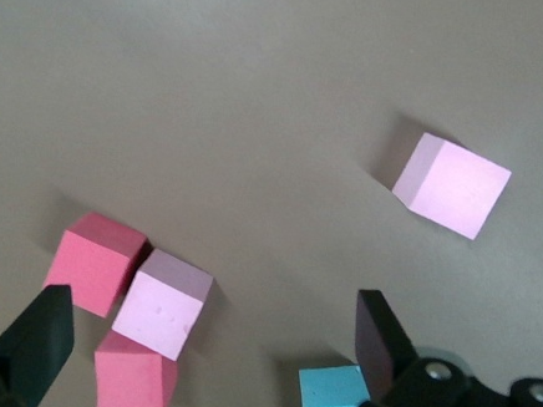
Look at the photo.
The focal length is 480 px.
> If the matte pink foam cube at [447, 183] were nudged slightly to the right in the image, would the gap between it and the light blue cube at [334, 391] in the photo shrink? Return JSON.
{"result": "no"}
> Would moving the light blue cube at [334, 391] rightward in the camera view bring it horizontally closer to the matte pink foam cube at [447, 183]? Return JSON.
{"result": "yes"}
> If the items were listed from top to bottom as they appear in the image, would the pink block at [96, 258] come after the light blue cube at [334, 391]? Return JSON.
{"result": "no"}
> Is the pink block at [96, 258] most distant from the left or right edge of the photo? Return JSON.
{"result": "right"}
